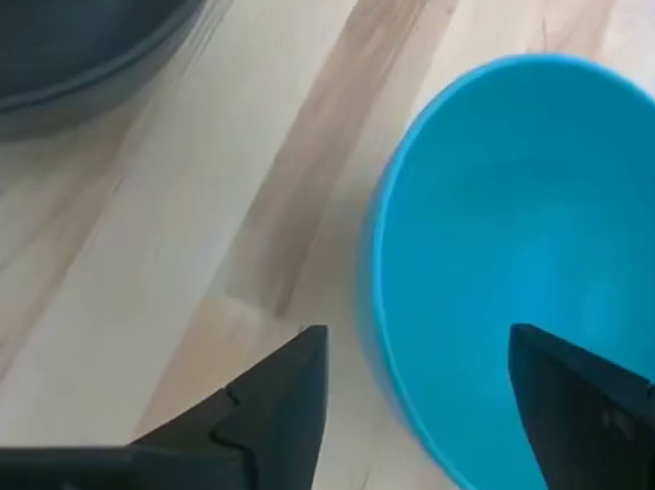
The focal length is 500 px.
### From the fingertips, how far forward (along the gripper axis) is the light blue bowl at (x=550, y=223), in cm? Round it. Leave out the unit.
10

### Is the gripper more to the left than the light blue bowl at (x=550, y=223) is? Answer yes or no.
Yes.

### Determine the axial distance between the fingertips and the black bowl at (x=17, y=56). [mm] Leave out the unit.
73

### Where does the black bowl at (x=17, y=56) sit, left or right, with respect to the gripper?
left

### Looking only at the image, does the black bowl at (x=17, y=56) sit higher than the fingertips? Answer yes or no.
Yes.

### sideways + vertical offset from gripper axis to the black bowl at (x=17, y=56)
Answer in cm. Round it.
12 left and 6 up

